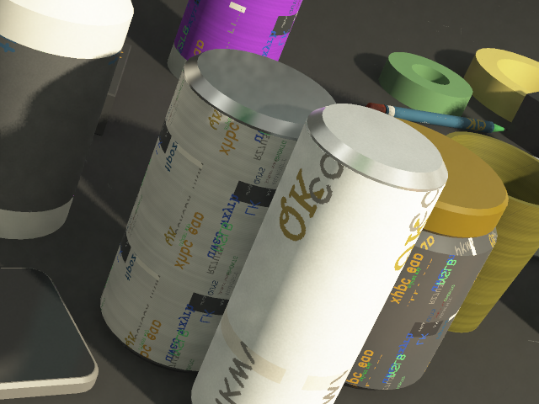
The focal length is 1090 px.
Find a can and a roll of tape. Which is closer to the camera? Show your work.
Can: at (322, 259), depth ≈ 37.2 cm
Roll of tape: at (424, 84), depth ≈ 81.7 cm
Comparison: 37.2 < 81.7
Closer to the camera: can
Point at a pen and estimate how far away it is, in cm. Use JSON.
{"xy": [437, 119], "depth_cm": 80.1}
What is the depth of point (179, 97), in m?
0.412
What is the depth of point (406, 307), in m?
0.460
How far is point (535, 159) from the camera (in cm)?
56.9
